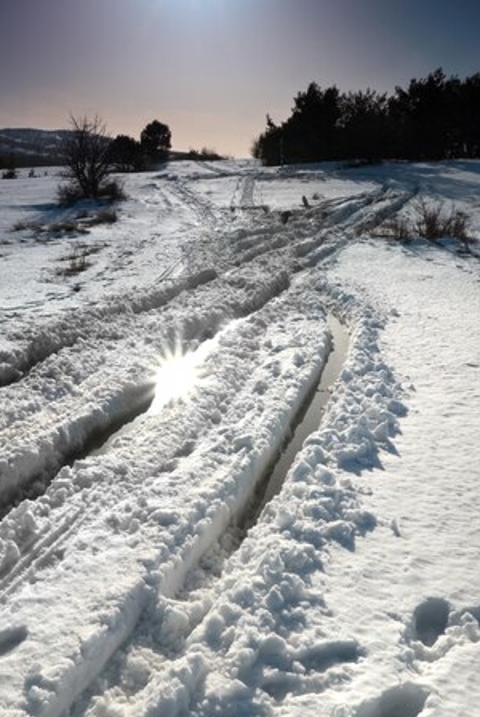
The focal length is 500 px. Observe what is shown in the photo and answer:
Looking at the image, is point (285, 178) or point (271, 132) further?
point (271, 132)

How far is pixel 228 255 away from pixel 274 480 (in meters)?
7.46

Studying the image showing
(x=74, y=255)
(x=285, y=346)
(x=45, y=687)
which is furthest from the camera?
(x=74, y=255)

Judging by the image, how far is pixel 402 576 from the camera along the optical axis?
3047 millimetres

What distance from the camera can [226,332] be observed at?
677 cm

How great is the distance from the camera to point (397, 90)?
41152 mm

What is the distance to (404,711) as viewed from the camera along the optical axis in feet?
7.79

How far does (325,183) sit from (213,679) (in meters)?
25.0

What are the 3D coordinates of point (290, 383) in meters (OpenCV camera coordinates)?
(0.51, 0.24, 5.27)

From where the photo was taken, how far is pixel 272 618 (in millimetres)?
2703

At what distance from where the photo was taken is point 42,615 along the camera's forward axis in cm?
259

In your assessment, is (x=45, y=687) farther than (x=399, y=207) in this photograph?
No

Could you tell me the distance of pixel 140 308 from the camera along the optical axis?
738 cm

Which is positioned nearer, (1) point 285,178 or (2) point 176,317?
(2) point 176,317

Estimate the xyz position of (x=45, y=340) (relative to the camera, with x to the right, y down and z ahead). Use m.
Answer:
(-2.30, -0.22, 5.80)

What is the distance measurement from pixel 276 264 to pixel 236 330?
12.0 ft

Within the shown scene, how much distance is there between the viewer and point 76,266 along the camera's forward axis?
9823mm

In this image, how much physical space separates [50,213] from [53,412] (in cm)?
1528

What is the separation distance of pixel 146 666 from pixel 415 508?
6.83ft

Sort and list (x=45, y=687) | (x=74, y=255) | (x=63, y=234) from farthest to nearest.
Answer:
1. (x=63, y=234)
2. (x=74, y=255)
3. (x=45, y=687)

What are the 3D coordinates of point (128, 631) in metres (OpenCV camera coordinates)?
(-0.58, 1.39, 2.63)

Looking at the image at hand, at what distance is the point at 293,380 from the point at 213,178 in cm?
2668

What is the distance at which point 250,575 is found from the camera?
2.97m
